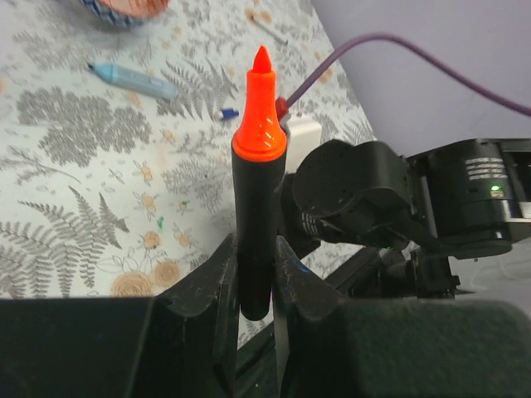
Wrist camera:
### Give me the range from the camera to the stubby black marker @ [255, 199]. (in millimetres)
Approximately 99 mm.

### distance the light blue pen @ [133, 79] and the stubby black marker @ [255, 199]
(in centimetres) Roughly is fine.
Approximately 35 cm.

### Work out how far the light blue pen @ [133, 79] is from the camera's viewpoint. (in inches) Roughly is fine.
Approximately 15 in.

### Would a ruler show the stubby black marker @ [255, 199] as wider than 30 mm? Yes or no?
No.

